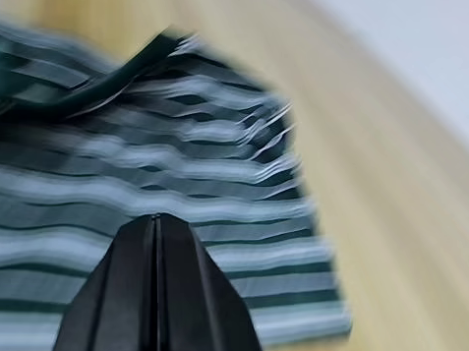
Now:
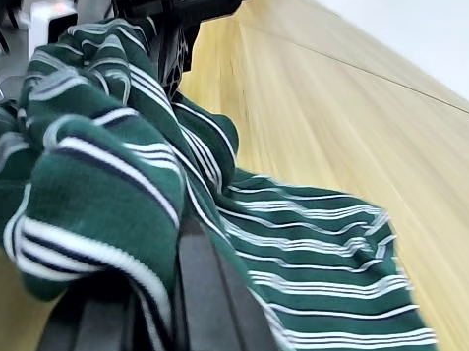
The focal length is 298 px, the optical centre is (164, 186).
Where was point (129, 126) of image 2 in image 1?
moved
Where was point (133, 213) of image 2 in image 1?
moved
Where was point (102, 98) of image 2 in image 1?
moved
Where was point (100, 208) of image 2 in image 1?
moved
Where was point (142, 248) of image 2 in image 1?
moved
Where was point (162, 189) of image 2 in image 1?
moved
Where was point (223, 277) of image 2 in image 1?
on the gripper
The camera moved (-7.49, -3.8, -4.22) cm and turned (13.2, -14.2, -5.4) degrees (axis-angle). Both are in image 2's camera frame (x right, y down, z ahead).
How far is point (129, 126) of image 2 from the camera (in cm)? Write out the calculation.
Match in image 1: it moved, so can't triangulate
Depth by eye ≈ 8.4 cm
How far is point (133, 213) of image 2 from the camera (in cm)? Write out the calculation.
Match in image 1: it moved, so can't triangulate
Depth by eye ≈ 6.1 cm
